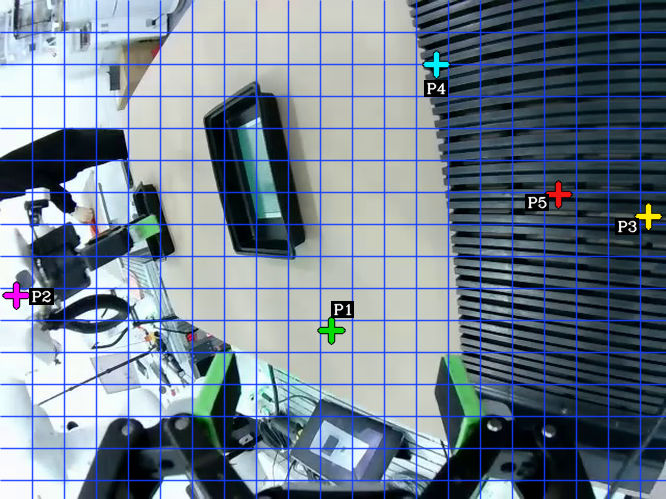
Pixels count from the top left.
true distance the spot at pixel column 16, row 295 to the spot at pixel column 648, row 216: 57.8 centimeters
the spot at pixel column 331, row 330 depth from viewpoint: 43.4 centimeters
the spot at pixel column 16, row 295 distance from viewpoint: 32.5 centimeters
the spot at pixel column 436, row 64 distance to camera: 21.1 centimeters
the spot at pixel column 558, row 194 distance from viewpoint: 18.2 centimeters
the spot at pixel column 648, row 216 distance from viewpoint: 14.6 centimeters
